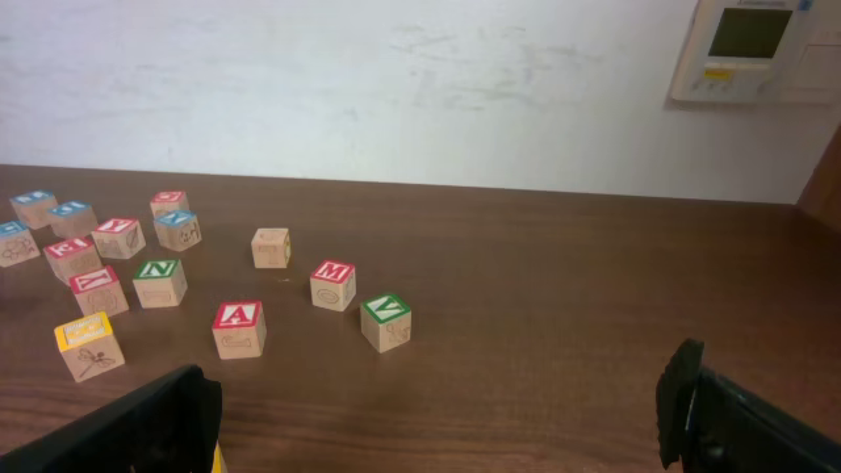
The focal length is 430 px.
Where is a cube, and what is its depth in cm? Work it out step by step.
Pixel: (88, 347)
Edges: (78, 320), (99, 374)
Size in pixels = √((99 − 78)² + (374 − 320)²) = 58 px
Actual size ≈ 4.1 cm
Depth = focal length × actual size ÷ size in pixels = 430 × 4.1 ÷ 58 = 30.4 cm
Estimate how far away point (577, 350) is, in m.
0.35
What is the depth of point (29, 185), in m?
0.56
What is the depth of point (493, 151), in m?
0.60
